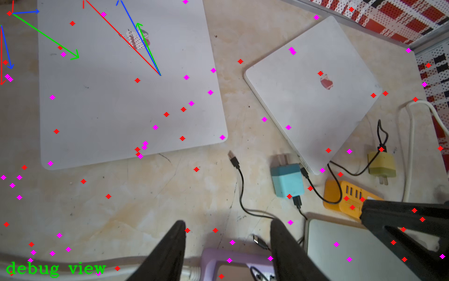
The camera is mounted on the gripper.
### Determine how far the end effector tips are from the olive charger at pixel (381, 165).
About 37.4 centimeters

